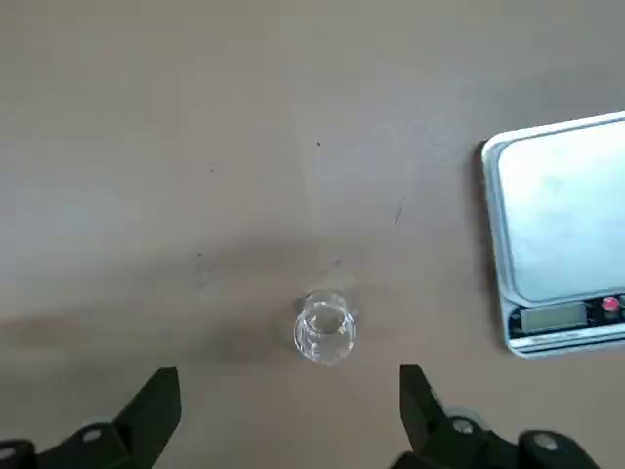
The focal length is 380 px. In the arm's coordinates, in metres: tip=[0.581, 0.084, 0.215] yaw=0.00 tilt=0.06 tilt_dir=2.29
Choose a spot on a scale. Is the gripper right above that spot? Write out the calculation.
Scale: pixel (554, 176)
Spot straight below the gripper: (314, 277)
Error right in the picture ~ 0.203 m
Error up in the picture ~ 0.092 m
Picture right, in the arm's axes = (cos(yaw), sin(yaw)) = (cos(0.00), sin(0.00)) = (1.000, 0.000)
Picture up, in the arm's axes = (-sin(yaw), cos(yaw)) = (0.000, 1.000)
Move = error right * picture right + error up * picture up = 0.203 * (1.000, 0.000) + 0.092 * (0.000, 1.000) = (0.203, 0.092) m
Goal = tip + move = (0.581, 0.084) + (0.203, 0.092) = (0.784, 0.176) m
Distance to move = sqrt(0.203**2 + 0.092**2) = 0.223 m
Lined up (within 0.02 m)? 0.223 >= 0.02, so no
